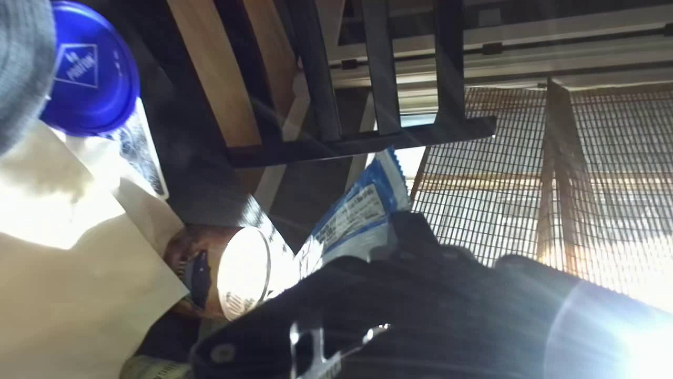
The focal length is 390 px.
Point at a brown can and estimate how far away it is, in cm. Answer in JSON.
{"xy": [218, 257], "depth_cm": 31.2}
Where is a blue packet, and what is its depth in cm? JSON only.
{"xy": [349, 232], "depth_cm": 17.8}
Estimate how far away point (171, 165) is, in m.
0.340
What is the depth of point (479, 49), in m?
1.867
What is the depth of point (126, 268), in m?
0.278
